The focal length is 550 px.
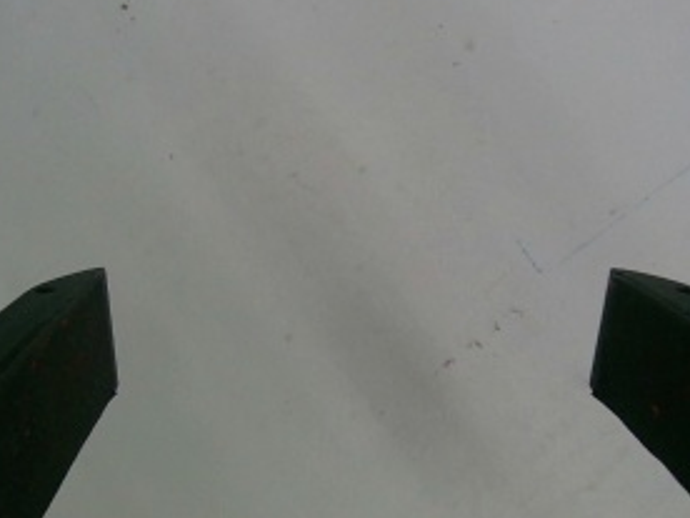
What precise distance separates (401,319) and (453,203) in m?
0.044

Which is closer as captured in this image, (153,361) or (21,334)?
(21,334)

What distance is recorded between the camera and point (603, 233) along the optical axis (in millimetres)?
197

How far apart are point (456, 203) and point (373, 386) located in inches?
2.78

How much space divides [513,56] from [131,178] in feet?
0.466

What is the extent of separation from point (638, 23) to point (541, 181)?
0.211 feet

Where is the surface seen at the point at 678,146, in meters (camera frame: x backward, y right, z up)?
(-0.198, 0.115, 0.039)

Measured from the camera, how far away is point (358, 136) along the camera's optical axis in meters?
0.193

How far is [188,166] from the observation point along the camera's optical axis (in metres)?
0.191

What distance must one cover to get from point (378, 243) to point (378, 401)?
0.183 ft

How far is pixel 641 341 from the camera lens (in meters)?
0.089

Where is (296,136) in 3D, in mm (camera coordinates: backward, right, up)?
(-192, -18, 43)

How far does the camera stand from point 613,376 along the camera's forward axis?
0.313 ft

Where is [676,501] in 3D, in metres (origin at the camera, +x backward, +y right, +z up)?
(-0.199, 0.115, -0.085)

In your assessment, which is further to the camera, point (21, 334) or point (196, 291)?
point (196, 291)

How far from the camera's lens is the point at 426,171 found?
194 millimetres

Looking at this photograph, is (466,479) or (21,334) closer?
(21,334)

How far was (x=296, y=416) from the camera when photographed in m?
0.193

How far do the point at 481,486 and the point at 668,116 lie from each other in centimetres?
14.5

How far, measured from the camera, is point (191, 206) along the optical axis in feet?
0.626

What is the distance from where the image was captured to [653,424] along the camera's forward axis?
0.087 m
